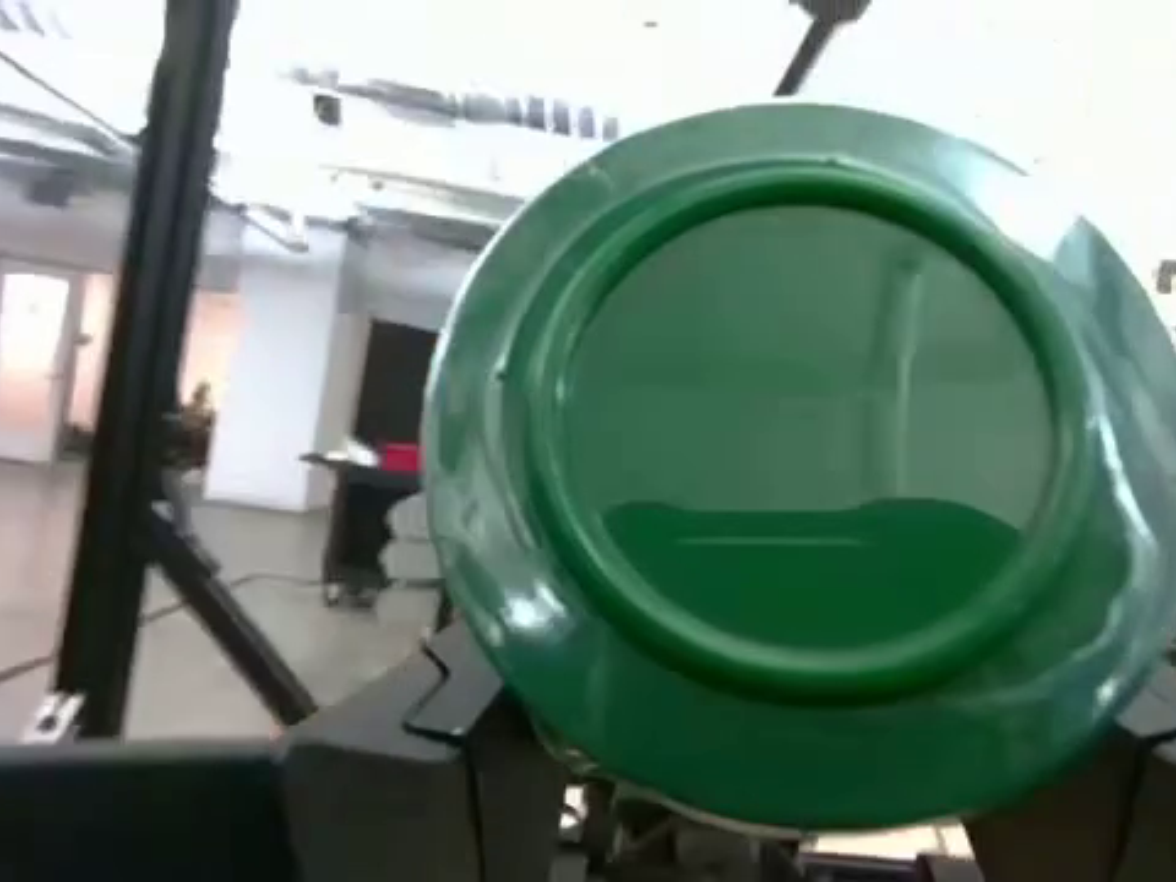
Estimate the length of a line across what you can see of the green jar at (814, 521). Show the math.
Physical span ≈ 5.8 cm
Edges: (814, 106), (814, 829)
Apparent span = 829 − 106 = 723 px
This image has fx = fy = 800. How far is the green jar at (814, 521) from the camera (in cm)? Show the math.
Depth = focal length × physical span ÷ apparent span = 800 × 5.8 ÷ 723 = 6.4 cm
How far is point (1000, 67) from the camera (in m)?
3.42
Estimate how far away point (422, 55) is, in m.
3.67
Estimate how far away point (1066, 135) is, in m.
3.74
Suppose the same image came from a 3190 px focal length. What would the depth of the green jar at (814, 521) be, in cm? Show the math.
Depth = focal length × physical span ÷ apparent span = 3190 × 5.8 ÷ 723 = 25.6 cm
